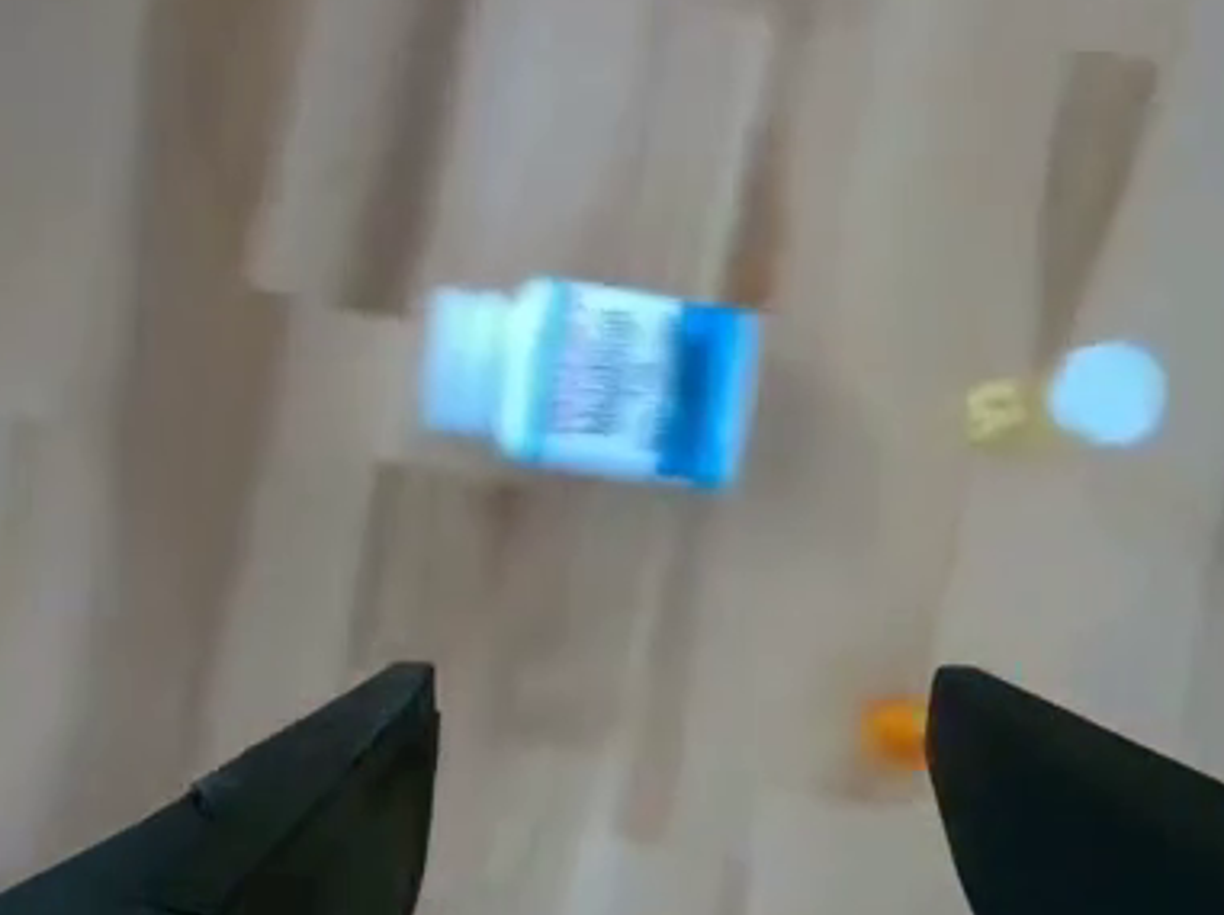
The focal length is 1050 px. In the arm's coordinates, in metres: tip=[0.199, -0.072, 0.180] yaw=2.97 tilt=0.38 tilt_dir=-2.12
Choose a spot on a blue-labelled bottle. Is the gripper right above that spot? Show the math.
Blue-labelled bottle: pixel (592, 377)
Going straight down, the gripper lands at: (551, 604)
Gap right in the picture ≈ 0.007 m
Gap up in the picture ≈ 0.060 m
Picture right, in the arm's axes = (cos(yaw), sin(yaw)) = (cos(2.97), sin(2.97)) = (-0.985, 0.171)
Picture up, in the arm's axes = (-sin(yaw), cos(yaw)) = (-0.171, -0.985)
Move = gap right × picture right + gap up × picture up = 0.007 × (-0.985, 0.171) + 0.060 × (-0.171, -0.985) = (-0.017, -0.058) m
New position = tip + move = (0.199, -0.072) + (-0.017, -0.058) = (0.182, -0.130) m
Distance to move = √((-0.017)² + (-0.058)²) = 0.060 m
Lined up (within 0.02 m)? 0.060 ≥ 0.02, so no
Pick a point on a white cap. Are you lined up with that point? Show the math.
White cap: pixel (1106, 393)
Going straight down, the gripper lands at: (551, 604)
Gap right in the picture ≈ 0.136 m
Gap up in the picture ≈ 0.055 m
Picture right, in the arm's axes = (cos(yaw), sin(yaw)) = (cos(2.97), sin(2.97)) = (-0.985, 0.171)
Picture up, in the arm's axes = (-sin(yaw), cos(yaw)) = (-0.171, -0.985)
Move = gap right × picture right + gap up × picture up = 0.136 × (-0.985, 0.171) + 0.055 × (-0.171, -0.985) = (-0.143, -0.031) m
New position = tip + move = (0.199, -0.072) + (-0.143, -0.031) = (0.056, -0.103) m
Distance to move = √((-0.143)² + (-0.031)²) = 0.146 m
Lined up (within 0.02 m)? 0.146 ≥ 0.02, so no
